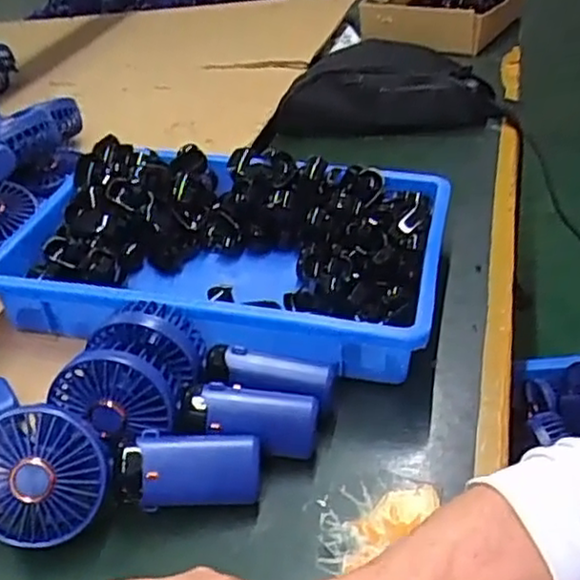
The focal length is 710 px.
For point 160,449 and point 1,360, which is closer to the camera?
point 160,449

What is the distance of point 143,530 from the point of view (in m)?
0.458

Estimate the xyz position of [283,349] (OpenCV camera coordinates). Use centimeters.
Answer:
(-0.5, 4.6, 53.7)

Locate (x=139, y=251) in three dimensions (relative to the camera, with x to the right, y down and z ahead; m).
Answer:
(-0.143, -0.037, 0.668)

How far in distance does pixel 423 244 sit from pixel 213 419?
23.0cm

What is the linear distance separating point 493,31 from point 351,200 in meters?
0.636

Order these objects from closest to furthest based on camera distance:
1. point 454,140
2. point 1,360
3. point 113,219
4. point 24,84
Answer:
point 1,360
point 113,219
point 454,140
point 24,84

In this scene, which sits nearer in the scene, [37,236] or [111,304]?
[111,304]

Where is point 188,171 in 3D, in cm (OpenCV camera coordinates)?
(-10.0, -11.6, 69.4)

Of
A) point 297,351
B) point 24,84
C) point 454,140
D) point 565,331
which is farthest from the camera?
point 565,331

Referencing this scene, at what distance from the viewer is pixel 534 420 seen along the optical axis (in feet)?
2.952

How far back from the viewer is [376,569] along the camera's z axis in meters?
0.369

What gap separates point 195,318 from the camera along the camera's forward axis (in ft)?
1.757

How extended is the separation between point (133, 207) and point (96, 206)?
34 mm

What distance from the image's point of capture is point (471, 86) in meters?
0.886

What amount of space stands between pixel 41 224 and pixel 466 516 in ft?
1.457

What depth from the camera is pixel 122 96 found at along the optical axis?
3.605ft

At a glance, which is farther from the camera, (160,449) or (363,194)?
(363,194)

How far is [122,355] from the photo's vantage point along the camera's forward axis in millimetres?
469

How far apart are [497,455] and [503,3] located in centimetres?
86.9

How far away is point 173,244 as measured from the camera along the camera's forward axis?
0.669m

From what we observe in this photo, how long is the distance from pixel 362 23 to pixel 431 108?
13.67 inches

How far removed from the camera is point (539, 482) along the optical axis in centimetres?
40.8
